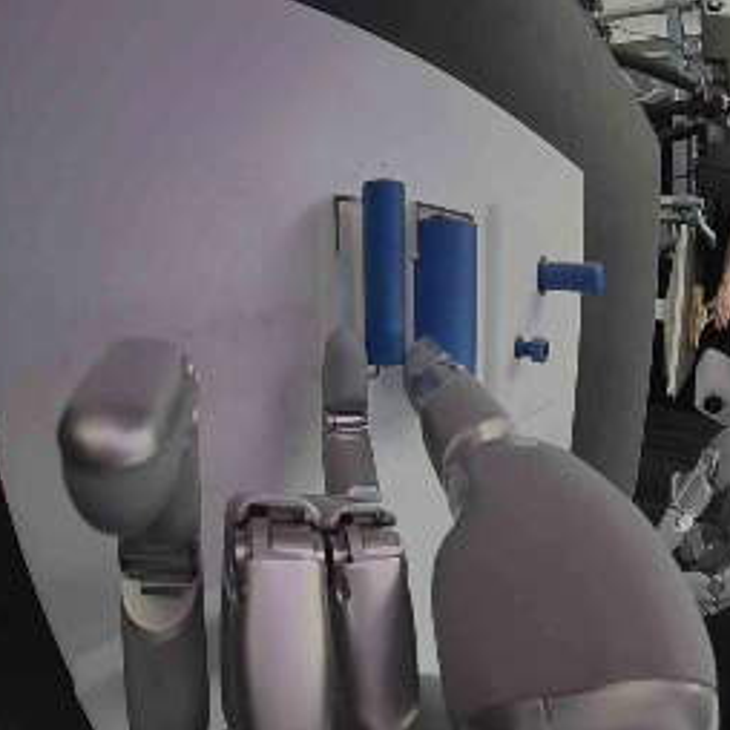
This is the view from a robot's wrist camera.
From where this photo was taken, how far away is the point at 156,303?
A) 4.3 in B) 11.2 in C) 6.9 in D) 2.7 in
A
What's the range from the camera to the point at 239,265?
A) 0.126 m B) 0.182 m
A
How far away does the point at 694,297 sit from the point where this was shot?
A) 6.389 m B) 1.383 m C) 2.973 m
B
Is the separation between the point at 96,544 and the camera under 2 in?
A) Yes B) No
B
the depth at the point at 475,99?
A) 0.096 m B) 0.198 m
B
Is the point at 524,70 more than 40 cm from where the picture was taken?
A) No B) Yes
A
